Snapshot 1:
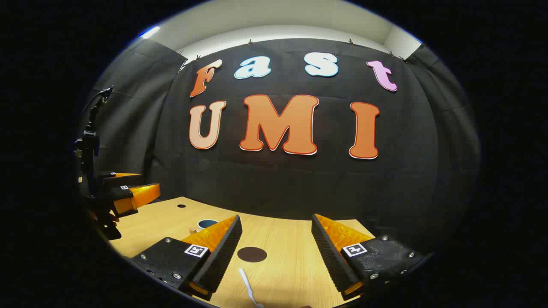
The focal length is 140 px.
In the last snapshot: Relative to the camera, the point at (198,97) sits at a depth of 747 mm.
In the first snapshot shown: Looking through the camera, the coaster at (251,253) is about 332 mm away.
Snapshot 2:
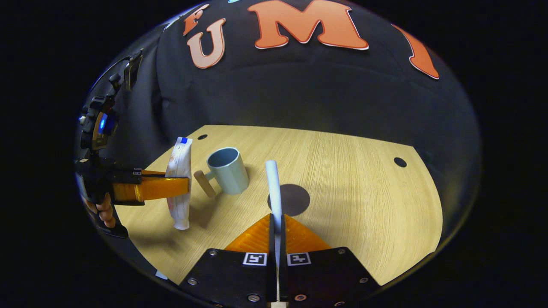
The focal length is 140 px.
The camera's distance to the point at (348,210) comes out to 275 mm.
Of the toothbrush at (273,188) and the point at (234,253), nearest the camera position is the point at (234,253).
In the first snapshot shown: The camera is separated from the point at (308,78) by 568 mm.
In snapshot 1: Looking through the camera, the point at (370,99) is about 490 mm away.
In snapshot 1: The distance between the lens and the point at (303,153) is 591 mm.
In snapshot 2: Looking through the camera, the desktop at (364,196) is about 294 mm away.
